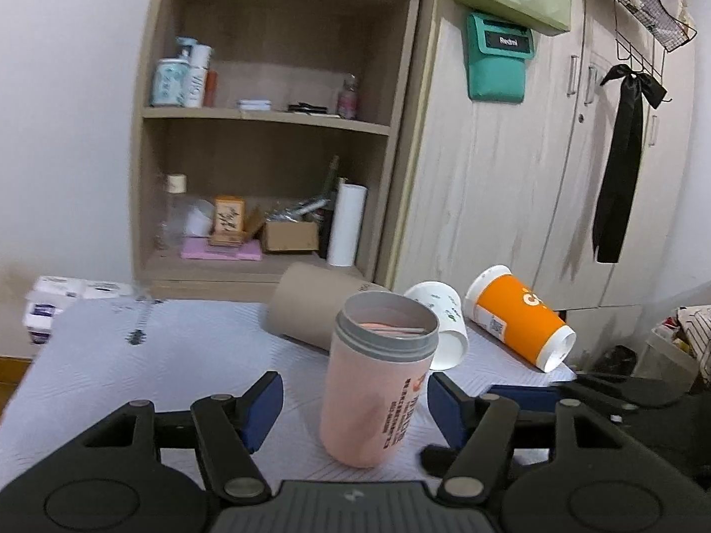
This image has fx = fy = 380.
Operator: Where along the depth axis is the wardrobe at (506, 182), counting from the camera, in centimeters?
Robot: 70.0 centimeters
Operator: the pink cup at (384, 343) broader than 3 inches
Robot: No
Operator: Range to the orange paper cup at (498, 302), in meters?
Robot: 0.426 meters
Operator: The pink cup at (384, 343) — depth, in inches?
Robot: 7.5 inches
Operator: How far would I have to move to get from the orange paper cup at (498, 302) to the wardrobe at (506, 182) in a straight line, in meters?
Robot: 0.390 meters
